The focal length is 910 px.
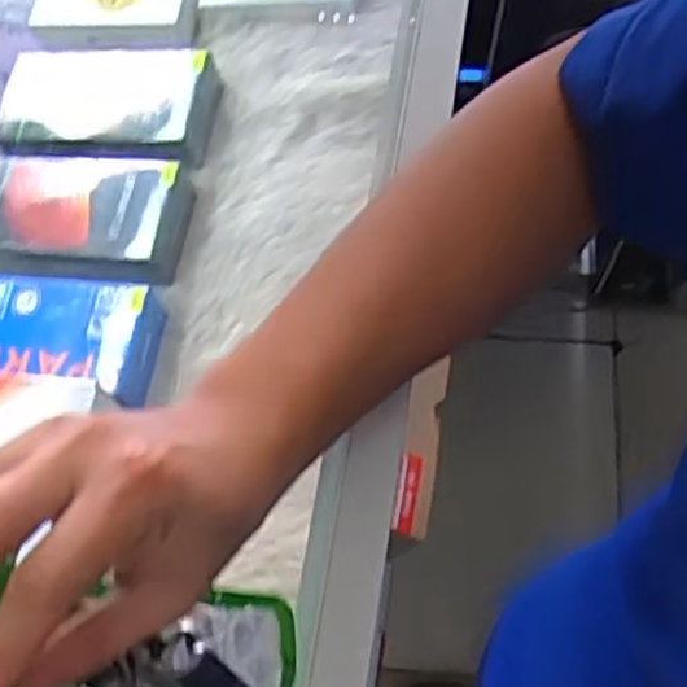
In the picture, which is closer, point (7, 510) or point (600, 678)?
point (7, 510)

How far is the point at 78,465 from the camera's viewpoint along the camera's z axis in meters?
0.285

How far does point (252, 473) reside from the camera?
0.331 meters

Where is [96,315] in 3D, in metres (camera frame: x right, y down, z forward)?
(-0.189, -0.020, 0.700)

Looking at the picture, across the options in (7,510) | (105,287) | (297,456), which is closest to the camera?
(7,510)

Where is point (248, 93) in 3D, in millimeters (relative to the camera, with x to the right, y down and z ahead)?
(-83, -212, 814)

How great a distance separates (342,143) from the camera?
2.514 ft

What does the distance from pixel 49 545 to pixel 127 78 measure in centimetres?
68.9

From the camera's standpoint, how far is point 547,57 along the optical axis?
1.448ft

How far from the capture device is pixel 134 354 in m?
0.691

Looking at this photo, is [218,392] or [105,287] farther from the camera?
[105,287]

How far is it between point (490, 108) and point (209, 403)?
0.643ft

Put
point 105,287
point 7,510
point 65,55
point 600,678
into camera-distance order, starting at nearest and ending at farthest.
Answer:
point 7,510
point 600,678
point 105,287
point 65,55

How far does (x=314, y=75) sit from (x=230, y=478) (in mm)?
556

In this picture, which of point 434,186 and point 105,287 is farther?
point 105,287

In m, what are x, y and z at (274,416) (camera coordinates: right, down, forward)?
(-0.027, 0.029, 0.353)

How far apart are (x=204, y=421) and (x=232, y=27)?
59.1cm

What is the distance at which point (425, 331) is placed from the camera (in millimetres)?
402

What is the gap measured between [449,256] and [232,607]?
0.179 meters

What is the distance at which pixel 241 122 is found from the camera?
2.585 ft

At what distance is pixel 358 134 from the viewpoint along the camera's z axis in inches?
30.33

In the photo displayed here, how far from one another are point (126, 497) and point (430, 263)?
185 mm

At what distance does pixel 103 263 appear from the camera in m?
0.739
